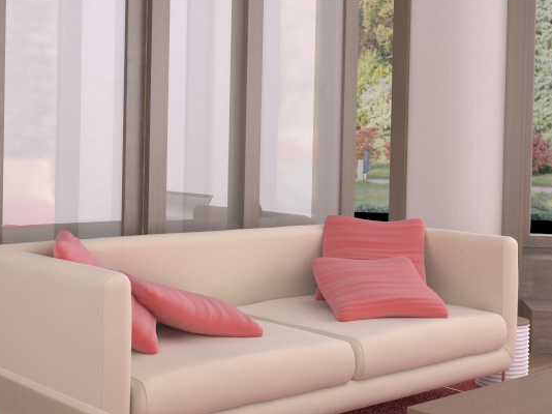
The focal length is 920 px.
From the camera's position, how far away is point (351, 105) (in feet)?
16.1

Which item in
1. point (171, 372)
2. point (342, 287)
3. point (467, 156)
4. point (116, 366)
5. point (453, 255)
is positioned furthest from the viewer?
point (467, 156)

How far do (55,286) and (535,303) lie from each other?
3.49 meters

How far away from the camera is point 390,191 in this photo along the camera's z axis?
20.1ft

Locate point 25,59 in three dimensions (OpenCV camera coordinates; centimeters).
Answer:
(-102, -60, 365)

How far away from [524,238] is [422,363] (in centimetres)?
257

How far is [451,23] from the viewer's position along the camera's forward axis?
5.78 metres

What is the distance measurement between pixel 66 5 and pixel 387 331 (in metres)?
1.86

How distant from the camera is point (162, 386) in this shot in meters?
2.81

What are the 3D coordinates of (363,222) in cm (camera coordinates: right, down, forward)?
(41, 7, 445)

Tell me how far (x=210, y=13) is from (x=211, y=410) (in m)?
2.03

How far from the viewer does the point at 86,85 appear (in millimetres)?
3867

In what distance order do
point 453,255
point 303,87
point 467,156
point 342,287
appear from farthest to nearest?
1. point 467,156
2. point 303,87
3. point 453,255
4. point 342,287

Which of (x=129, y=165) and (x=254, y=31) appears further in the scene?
(x=254, y=31)

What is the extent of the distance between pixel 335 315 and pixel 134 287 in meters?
0.92

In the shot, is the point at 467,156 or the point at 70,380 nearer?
the point at 70,380

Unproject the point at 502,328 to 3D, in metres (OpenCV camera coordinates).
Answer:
(0.97, 0.52, 4.09)

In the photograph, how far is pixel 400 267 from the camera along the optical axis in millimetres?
4151

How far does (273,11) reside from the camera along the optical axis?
449cm

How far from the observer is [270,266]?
4.22 meters

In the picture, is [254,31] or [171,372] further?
[254,31]

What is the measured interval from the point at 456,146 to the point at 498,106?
1.15 feet

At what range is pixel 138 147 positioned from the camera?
4.07 m
